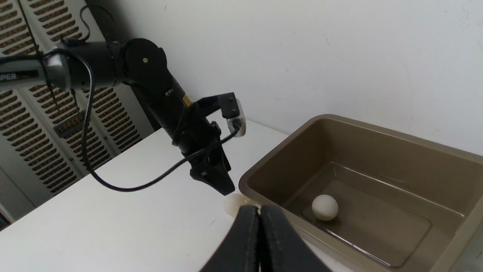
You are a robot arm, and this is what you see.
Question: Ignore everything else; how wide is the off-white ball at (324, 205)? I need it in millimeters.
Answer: I'd estimate 39 millimeters.

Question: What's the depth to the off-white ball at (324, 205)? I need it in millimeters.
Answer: About 538 millimeters.

